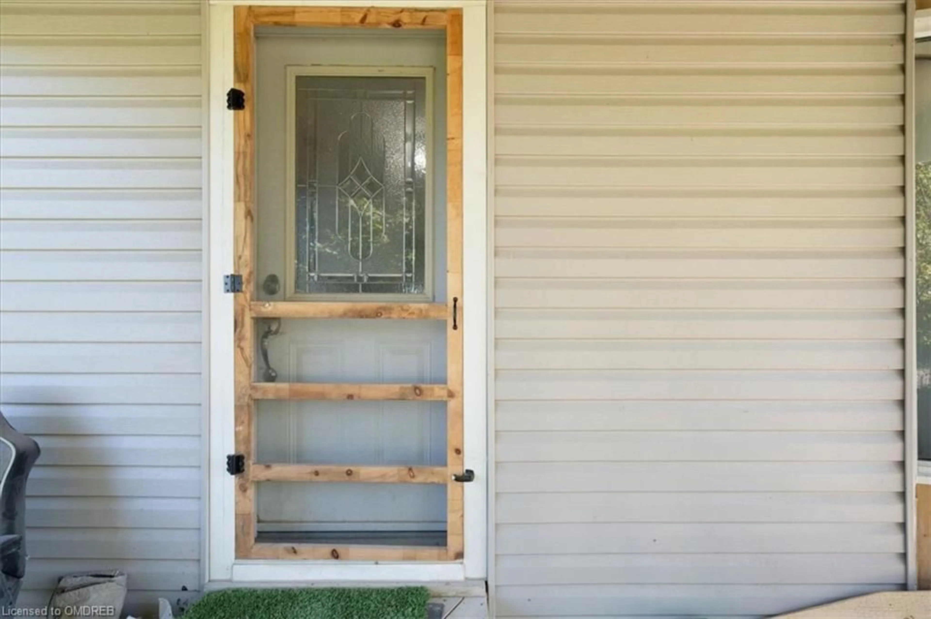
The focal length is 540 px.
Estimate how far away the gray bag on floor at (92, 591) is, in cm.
186.4
